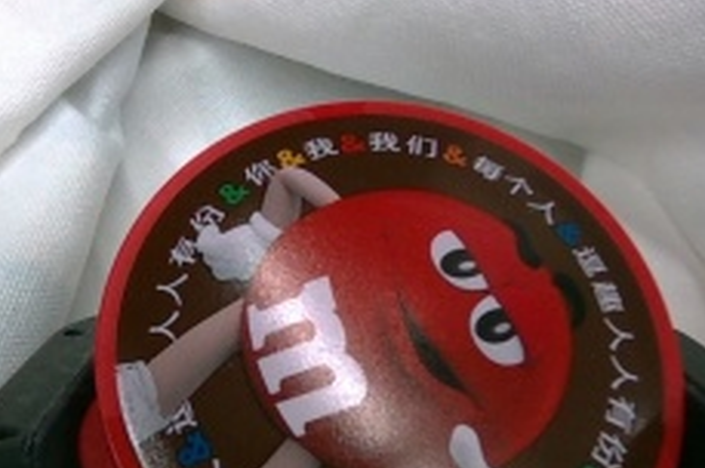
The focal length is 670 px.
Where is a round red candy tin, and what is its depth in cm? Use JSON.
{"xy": [383, 426], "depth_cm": 5.6}
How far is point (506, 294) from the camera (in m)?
0.062
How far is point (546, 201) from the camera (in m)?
0.068
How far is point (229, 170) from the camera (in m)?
0.066
